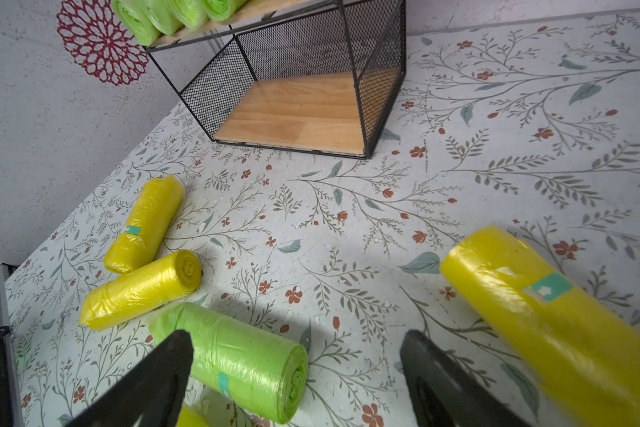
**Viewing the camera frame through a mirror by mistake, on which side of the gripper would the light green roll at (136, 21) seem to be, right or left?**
Right.

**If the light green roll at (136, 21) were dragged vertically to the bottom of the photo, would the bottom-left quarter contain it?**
Yes.

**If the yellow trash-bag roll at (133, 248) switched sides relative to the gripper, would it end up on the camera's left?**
No.

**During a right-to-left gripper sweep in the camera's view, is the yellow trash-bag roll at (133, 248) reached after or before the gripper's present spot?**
After.

